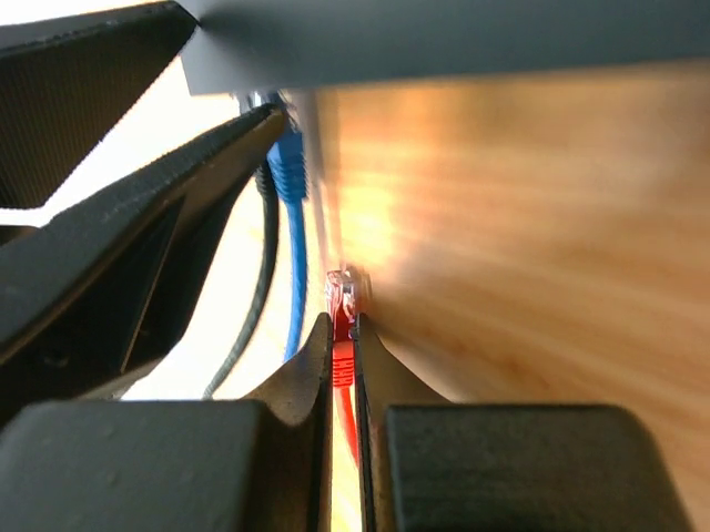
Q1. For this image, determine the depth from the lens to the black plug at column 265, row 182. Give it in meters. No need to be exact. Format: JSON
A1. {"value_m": 0.14}

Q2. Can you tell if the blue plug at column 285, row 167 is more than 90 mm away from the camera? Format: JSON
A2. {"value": true}

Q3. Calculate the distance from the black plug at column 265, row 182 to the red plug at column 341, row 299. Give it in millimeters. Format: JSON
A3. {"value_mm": 46}

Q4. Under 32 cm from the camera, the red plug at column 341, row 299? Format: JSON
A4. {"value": true}

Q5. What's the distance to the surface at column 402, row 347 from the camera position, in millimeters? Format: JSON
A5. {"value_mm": 138}

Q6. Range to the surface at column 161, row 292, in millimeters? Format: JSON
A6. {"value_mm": 121}

